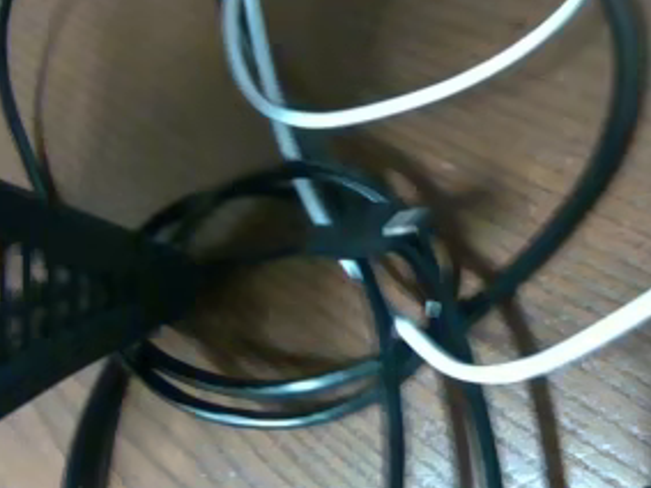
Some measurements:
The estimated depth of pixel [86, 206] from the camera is 259 millimetres.
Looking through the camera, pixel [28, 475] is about 242 millimetres away.
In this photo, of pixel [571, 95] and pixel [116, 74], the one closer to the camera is pixel [571, 95].
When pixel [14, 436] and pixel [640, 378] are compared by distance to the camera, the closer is pixel [640, 378].
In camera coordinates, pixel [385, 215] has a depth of 167 millimetres.
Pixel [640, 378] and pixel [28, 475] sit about 188 millimetres from each other.
